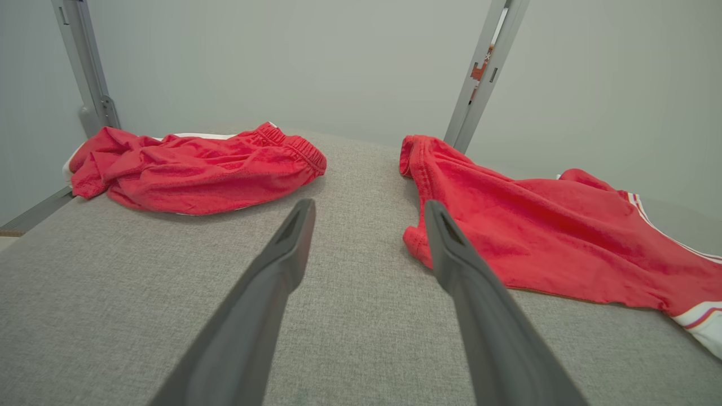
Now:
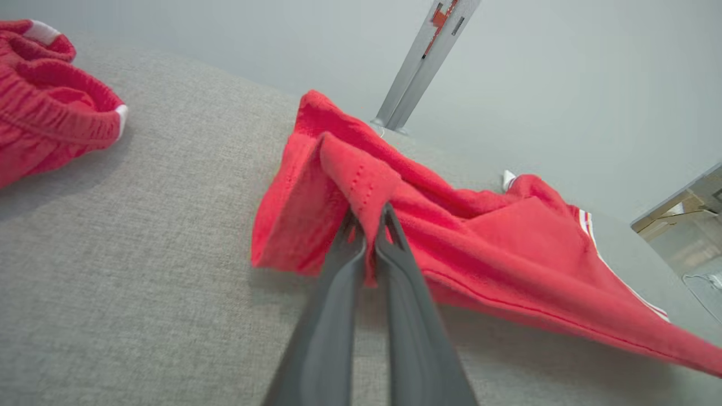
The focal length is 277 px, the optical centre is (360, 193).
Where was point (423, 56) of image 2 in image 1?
[469, 102]
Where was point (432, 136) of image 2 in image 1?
[489, 164]
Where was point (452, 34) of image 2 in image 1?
[490, 81]
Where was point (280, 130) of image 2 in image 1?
[389, 163]
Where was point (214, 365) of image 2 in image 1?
[401, 257]
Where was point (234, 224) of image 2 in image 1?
[387, 206]
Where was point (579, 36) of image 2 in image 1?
[602, 59]
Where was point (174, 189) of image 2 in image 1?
[353, 192]
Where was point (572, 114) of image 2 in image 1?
[618, 123]
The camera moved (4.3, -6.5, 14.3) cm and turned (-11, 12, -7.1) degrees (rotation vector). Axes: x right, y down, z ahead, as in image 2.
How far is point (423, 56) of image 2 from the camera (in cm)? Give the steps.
Match in image 1: (469, 102)
Lens distortion: small
Without the rotation = (469, 102) rotated by (11, -12, 7.1) degrees = (426, 58)
Disparity in x = 426 - 423 = 3 px, too small to triangulate
Depth by eye ≈ 57.3 cm
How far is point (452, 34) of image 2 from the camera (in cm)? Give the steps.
Match in image 1: (490, 81)
Lens distortion: small
Without the rotation = (490, 81) rotated by (11, -12, 7.1) degrees = (449, 40)
Disparity in y = 40 - 34 = 6 px, too small to triangulate
Depth by eye ≈ 54.3 cm
